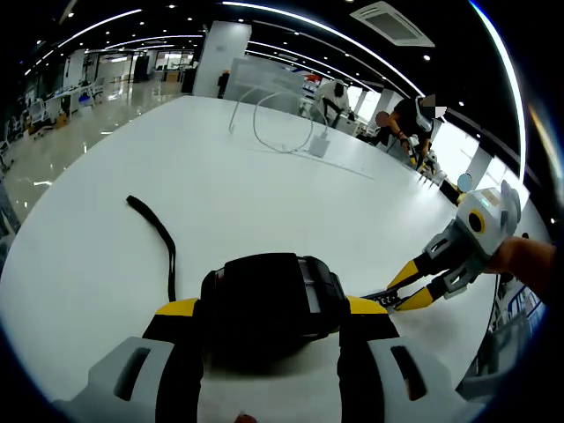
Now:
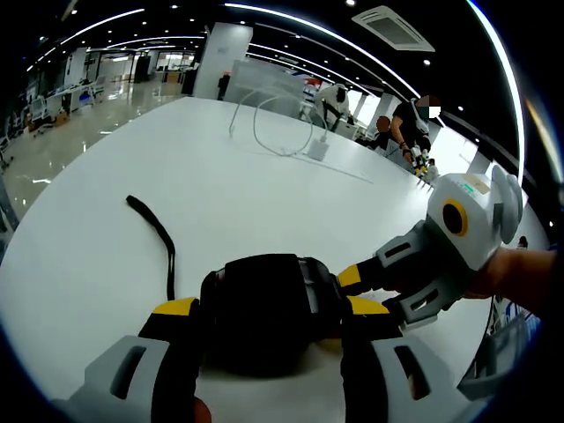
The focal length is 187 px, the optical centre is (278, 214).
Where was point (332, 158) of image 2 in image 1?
[333, 154]
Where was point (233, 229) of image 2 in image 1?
[234, 227]
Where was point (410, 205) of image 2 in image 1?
[411, 202]
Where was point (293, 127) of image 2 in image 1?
[294, 124]
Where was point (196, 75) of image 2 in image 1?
[195, 73]
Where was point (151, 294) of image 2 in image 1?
[151, 293]
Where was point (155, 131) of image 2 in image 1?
[155, 131]
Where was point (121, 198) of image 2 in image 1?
[121, 198]
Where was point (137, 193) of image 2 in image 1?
[138, 193]
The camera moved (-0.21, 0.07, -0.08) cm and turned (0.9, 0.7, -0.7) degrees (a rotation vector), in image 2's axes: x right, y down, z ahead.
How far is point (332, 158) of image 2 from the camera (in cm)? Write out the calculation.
Same point in image 1: (333, 154)
Lens distortion: small
Corrected for the turn = (333, 154) rotated by (-0.9, -0.7, 0.7) degrees = (331, 158)
Disparity in x = 331 - 332 = -1 px, too small to triangulate
Depth ≈ 58.0 cm
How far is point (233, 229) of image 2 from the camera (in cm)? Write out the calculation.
Same point in image 1: (234, 227)
Lens distortion: small
Corrected for the turn = (234, 227) rotated by (-0.9, -0.7, 0.7) degrees = (231, 229)
Disparity in x = 231 - 233 = -2 px, too small to triangulate
Depth ≈ 21.6 cm
